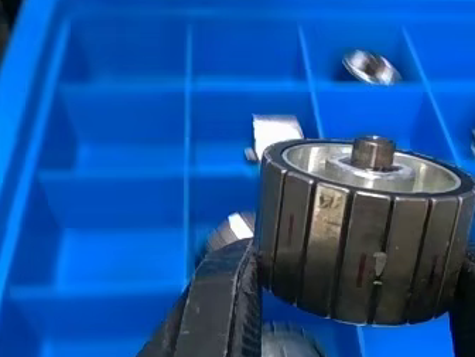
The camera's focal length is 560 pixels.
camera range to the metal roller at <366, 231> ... 8.2 centimetres
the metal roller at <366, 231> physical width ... 3.4 centimetres
